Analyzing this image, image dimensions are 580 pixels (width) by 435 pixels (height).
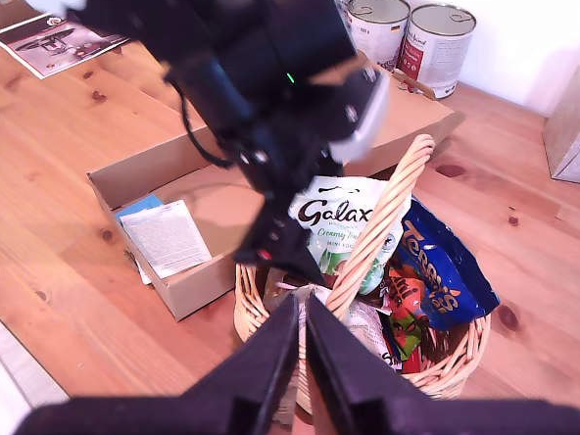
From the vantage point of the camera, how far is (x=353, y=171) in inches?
21.85

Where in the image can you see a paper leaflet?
[166,236]

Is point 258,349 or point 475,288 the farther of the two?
point 475,288

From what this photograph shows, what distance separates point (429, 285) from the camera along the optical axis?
1.250 feet

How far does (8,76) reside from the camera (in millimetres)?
777

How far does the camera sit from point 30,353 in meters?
0.449

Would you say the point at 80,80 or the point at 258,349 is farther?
the point at 80,80

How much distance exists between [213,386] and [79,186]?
0.595 meters

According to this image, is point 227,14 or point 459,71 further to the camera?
point 459,71

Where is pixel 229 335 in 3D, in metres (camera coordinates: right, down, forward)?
(-0.063, 0.124, 0.467)

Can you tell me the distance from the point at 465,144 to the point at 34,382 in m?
0.637

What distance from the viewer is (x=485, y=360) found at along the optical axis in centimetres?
45.6

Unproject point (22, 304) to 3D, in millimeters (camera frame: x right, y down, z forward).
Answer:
(-290, 94, 487)

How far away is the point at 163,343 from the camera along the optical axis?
1.510ft

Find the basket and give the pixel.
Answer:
[260,315]

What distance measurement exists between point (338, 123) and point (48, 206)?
18.31 inches

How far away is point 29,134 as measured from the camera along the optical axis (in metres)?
0.677

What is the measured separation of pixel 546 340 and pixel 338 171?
0.984 ft

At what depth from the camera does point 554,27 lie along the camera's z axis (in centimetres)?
65.1
